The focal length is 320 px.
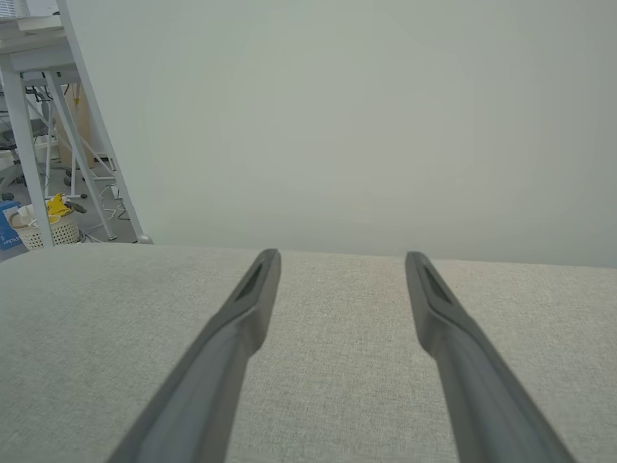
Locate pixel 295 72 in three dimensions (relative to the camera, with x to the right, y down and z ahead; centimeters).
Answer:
(-2.4, -28.9, 57.5)

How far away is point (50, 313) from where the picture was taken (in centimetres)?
38.7

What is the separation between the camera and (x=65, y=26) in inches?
27.15

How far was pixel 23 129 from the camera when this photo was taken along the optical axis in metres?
1.08

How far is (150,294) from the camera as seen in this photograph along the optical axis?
399 mm

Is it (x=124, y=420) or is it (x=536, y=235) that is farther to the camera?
(x=536, y=235)

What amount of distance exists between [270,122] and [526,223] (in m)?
0.53

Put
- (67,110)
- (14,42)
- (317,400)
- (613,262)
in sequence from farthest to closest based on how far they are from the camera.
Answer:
(67,110) → (14,42) → (613,262) → (317,400)

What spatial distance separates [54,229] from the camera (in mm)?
1402

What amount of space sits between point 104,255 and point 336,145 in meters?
0.44

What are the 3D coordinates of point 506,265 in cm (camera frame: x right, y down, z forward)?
(27.4, 4.7, 41.8)

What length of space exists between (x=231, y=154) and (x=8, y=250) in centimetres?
167.9

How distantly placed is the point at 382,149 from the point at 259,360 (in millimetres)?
442

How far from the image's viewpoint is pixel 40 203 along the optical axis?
1182 mm

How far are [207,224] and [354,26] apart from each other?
21.61 inches

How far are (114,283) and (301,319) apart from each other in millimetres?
272

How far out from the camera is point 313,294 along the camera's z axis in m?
0.37

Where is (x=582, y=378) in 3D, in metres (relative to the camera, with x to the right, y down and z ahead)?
(0.224, 0.120, 0.236)

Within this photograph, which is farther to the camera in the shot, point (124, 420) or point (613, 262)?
point (613, 262)

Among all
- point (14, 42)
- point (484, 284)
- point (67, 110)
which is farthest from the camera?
point (67, 110)

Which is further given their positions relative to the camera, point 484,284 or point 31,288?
point 31,288

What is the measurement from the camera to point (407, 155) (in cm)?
57.4

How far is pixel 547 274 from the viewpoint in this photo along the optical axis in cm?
38.4
